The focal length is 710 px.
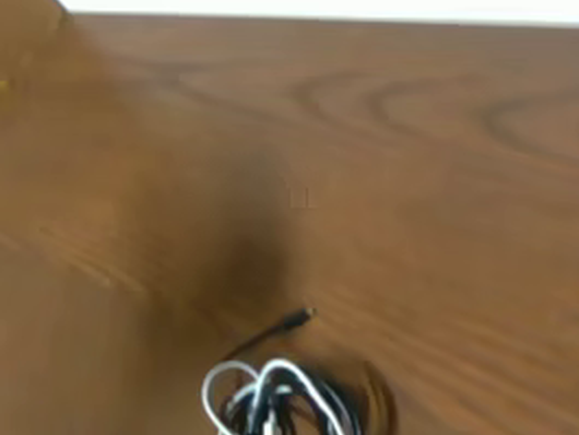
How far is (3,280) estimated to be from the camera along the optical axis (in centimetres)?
75.0

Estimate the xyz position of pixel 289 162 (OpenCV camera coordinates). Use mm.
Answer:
(0, -49, 650)

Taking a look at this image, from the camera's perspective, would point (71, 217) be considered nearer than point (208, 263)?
No

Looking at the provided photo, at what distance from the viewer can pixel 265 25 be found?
800 mm

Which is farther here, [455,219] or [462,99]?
[462,99]

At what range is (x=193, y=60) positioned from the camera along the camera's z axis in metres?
0.826

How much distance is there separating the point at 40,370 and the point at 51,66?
49.7 centimetres

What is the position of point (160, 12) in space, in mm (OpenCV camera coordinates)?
(-163, -260, 923)

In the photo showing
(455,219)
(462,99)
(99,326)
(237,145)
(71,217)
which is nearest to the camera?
(455,219)

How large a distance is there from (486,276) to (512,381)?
8.1 centimetres

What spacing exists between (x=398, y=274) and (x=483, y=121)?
15.0 cm

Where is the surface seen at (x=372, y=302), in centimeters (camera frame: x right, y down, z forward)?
(6.1, 6.3, 51.9)

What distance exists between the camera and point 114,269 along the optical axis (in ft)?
2.215

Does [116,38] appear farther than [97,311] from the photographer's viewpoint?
Yes

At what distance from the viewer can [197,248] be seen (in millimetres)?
642

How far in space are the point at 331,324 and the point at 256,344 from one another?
2.47 inches

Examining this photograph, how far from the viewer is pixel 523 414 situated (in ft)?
1.379

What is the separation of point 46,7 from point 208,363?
0.687m

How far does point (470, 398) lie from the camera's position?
1.448ft

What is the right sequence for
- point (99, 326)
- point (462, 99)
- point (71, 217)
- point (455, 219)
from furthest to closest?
point (71, 217)
point (99, 326)
point (462, 99)
point (455, 219)

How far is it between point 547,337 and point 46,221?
0.544 m

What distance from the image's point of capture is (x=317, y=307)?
1.773 feet

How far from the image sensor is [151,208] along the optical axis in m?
0.704
